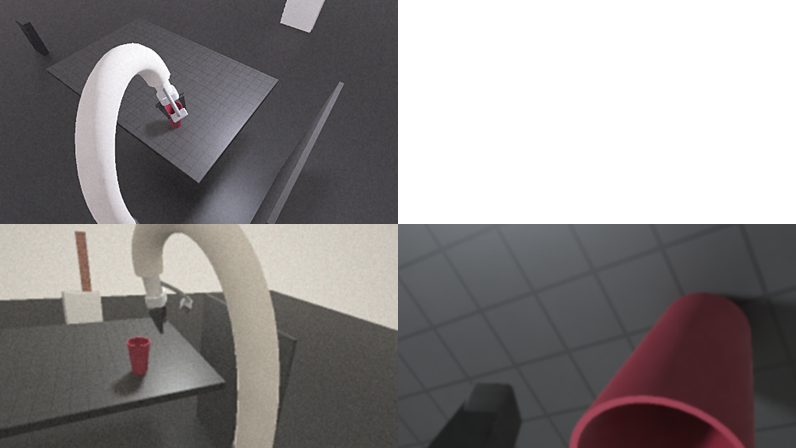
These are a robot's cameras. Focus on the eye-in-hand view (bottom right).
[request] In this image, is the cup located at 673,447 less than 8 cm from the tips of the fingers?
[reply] no
